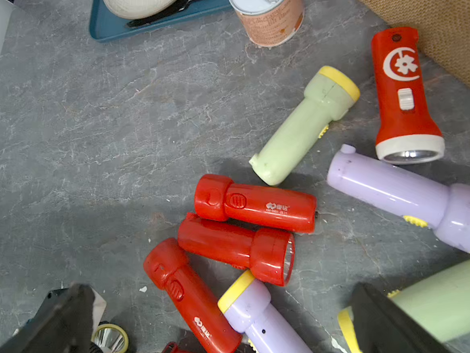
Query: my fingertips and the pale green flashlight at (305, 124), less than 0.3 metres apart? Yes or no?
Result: Yes.
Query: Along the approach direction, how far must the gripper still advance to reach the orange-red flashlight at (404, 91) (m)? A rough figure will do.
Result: 0.16
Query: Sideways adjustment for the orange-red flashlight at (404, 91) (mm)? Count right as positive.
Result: 152
